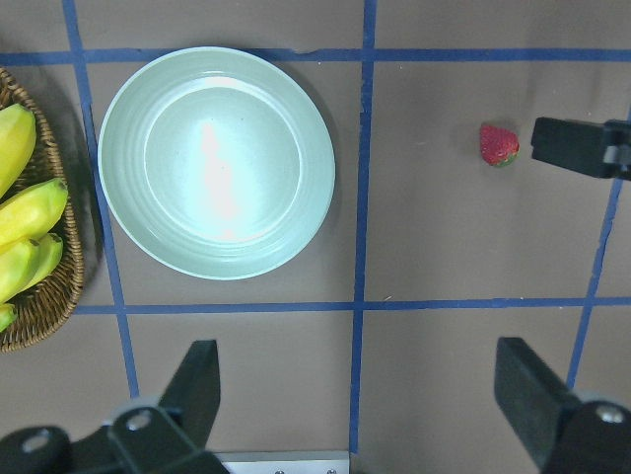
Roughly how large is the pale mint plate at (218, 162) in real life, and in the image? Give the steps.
Physical size ~ 19.6 cm
Opposite edges: (99, 163), (333, 163)
Size in the image = 333 - 99 = 234 px
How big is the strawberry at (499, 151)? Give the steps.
Physical size ~ 3.3 cm
Opposite edges: (499, 127), (499, 166)
Size in the image = 166 - 127 = 39 px
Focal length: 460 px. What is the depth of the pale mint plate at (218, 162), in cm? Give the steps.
Distance = focal length * physical size / size in the image = 460 * 19.6 / 234 = 38.5 cm
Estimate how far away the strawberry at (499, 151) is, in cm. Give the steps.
Distance = focal length * physical size / size in the image = 460 * 3.3 / 39 = 38.9 cm
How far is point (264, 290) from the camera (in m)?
0.458
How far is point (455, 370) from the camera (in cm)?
50.1
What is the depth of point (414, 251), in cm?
44.8
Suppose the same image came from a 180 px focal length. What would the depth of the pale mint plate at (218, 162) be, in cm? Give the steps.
Distance = focal length * physical size / size in the image = 180 * 19.6 / 234 = 15.1 cm
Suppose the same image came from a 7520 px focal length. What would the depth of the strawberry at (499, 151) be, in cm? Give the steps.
Distance = focal length * physical size / size in the image = 7520 * 3.3 / 39 = 636.3 cm
